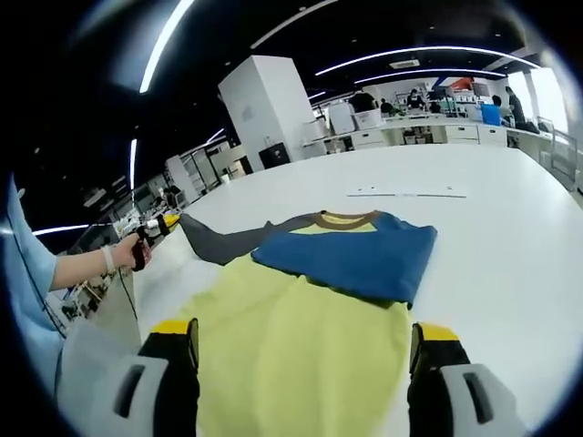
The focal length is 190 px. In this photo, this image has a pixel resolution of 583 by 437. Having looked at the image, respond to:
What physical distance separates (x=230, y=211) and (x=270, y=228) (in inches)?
14.27

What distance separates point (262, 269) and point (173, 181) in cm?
610.2

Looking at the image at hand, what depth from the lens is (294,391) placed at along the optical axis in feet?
0.430

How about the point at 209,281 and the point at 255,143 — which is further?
the point at 255,143

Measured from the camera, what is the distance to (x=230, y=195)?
40.35 inches

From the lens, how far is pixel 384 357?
0.131 metres

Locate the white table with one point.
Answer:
[492, 209]

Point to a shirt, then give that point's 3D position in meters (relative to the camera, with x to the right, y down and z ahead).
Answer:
(310, 300), at (0.010, 0.081, 0.221)

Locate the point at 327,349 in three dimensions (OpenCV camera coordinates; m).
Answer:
(0.025, 0.111, 0.160)

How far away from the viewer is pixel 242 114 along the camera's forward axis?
2.567 m

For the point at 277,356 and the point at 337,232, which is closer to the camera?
the point at 277,356

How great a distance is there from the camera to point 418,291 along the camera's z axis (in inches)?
7.04

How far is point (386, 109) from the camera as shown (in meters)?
4.158

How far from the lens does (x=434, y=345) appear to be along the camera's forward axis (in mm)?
64

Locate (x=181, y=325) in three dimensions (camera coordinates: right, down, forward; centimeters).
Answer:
(-6.8, 5.2, 8.4)

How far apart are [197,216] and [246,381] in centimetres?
94.8

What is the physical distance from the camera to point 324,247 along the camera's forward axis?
11.87 inches

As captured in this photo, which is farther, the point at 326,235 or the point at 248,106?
the point at 248,106

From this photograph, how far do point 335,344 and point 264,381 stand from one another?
0.264 ft
